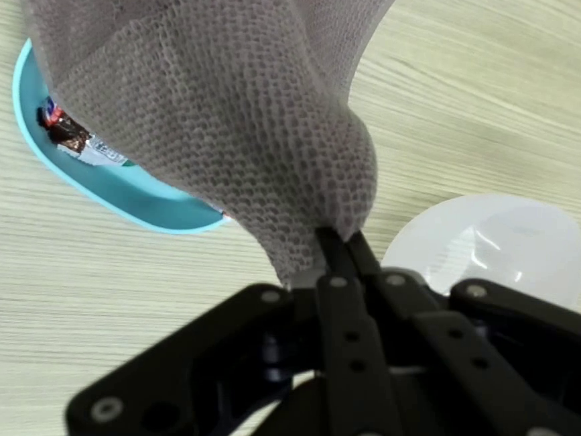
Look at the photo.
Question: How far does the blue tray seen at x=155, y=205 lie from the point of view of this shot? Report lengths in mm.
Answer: 366

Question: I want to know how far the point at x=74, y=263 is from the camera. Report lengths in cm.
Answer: 37.2

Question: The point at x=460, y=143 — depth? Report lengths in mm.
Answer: 468

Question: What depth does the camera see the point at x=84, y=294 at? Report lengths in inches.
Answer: 15.2

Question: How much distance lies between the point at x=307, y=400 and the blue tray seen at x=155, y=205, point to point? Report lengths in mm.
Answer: 299

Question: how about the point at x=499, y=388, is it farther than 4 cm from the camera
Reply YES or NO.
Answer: YES

